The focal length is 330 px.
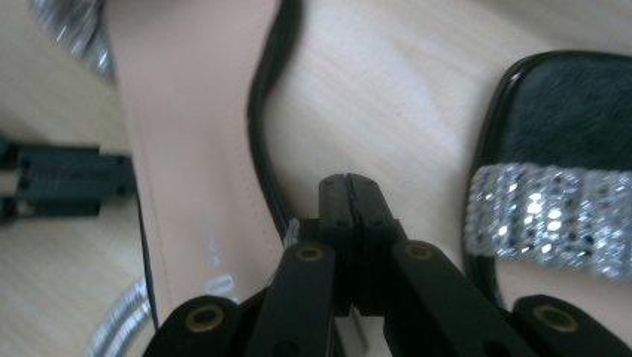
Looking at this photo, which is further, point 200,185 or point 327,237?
point 200,185

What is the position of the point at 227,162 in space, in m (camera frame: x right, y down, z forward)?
(-0.034, -0.006, 0.125)

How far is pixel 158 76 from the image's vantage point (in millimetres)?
142

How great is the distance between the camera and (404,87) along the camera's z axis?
0.131 metres

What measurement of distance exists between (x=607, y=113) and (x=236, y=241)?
14.2cm

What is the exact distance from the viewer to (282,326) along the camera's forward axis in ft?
0.167

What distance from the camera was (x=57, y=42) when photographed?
5.79 inches

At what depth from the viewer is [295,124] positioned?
5.38 inches

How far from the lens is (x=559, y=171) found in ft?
0.379

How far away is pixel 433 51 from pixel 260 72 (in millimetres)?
71

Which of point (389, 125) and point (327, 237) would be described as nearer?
point (327, 237)

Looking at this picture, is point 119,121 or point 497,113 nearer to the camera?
point 497,113

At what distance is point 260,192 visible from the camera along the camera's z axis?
120 millimetres

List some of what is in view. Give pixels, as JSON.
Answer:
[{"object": "rhinestone band", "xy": [547, 216]}]

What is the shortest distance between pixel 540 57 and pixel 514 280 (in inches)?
3.18

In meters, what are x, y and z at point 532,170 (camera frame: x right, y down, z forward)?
(0.079, -0.003, 0.117)

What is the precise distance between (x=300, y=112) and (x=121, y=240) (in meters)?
0.101

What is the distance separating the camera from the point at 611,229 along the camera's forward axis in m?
0.113
